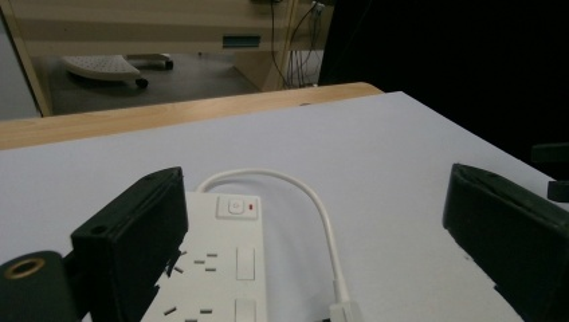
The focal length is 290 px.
Prompt: Which has the lower depth value, the sockets seen at (215, 258) or the spot at pixel (247, 70)? Reply in plain English.
Response: The closer one is the sockets seen at (215, 258).

Prompt: Which has the lower depth value, the spot at pixel (550, 262) or the spot at pixel (39, 133)? Reply in plain English.
Response: The closer one is the spot at pixel (550, 262).

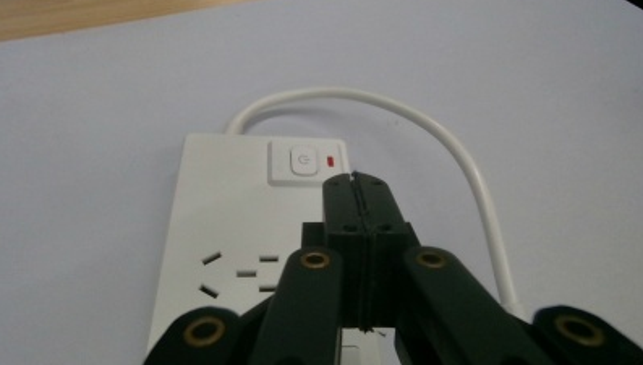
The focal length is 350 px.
Prompt: Which has the lower depth value, the spot at pixel (225, 219) or the spot at pixel (161, 323)? Reply in plain English.
Response: The closer one is the spot at pixel (161, 323).

Prompt: Which has the lower depth value, the spot at pixel (541, 281) or the spot at pixel (509, 279)? Reply in plain English.
Response: The closer one is the spot at pixel (509, 279).

